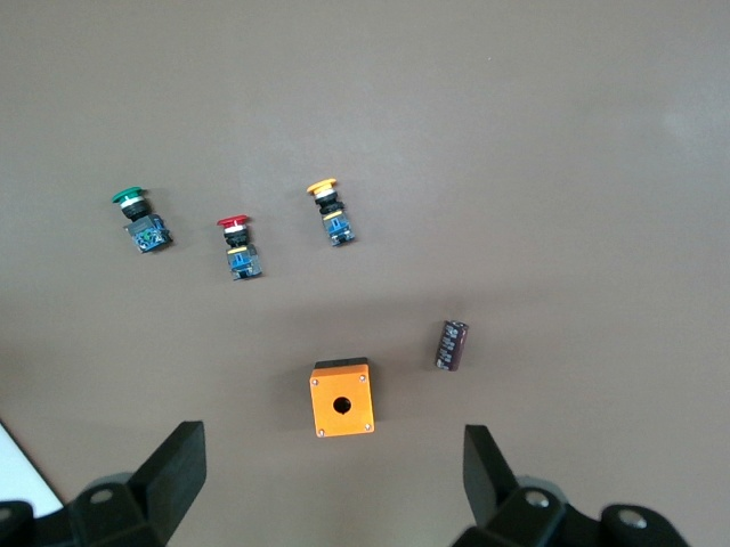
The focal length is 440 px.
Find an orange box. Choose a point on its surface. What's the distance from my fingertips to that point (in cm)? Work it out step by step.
Where the fingertips would meet: pixel (338, 435), depth ~ 16.4 cm
Orange box: pixel (338, 382), depth ~ 53.8 cm
Ahead = object depth - fingertip depth = 53.8 - 16.4 = 37.4 cm
Right of the fingertips ~ -2.5 cm
Down from the fingertips ~ 7.1 cm
Total distance = sqrt(ahead**2 + right**2 + down**2) = sqrt(37.4**2 + (-2.5)**2 + 7.1**2) = 38.1 cm
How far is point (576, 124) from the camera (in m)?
0.558
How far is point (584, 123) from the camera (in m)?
0.558
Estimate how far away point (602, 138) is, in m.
0.560
